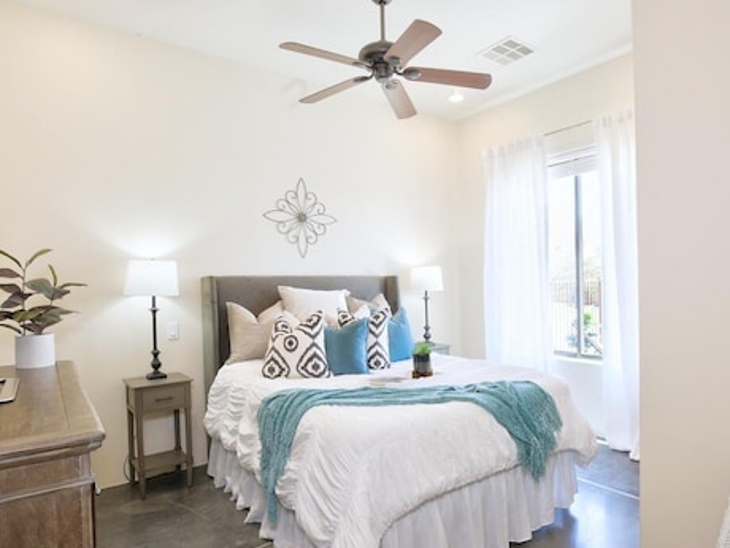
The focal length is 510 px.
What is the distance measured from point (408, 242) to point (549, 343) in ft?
5.46

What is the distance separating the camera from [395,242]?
4927mm

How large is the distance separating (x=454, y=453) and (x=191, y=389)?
83.7 inches

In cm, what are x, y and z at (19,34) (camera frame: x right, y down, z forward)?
(-209, -146, 336)

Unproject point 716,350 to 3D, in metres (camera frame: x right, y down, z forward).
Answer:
(1.25, 0.27, 1.69)

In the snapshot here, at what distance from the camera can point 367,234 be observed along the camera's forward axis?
4.74 m

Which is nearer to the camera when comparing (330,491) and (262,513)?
(330,491)

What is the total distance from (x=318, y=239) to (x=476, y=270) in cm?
174

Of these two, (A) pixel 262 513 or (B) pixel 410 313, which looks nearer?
(A) pixel 262 513

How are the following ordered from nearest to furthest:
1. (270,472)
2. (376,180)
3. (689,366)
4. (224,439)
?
(689,366)
(270,472)
(224,439)
(376,180)

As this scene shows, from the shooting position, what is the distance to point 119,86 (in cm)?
366

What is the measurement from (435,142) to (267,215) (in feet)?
6.82

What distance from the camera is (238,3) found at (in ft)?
10.8

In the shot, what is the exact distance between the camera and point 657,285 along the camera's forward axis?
1.86 metres

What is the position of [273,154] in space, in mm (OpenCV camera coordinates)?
(-722, -959, 4219)

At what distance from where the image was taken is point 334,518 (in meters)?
2.03

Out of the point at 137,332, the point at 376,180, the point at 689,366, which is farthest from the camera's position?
the point at 376,180

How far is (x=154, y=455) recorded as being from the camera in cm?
355

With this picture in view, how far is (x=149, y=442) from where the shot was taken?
3.65 metres

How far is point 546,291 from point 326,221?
2.04m

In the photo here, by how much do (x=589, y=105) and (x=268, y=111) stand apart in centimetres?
262

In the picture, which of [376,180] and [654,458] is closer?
[654,458]

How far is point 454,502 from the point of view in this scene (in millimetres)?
2249
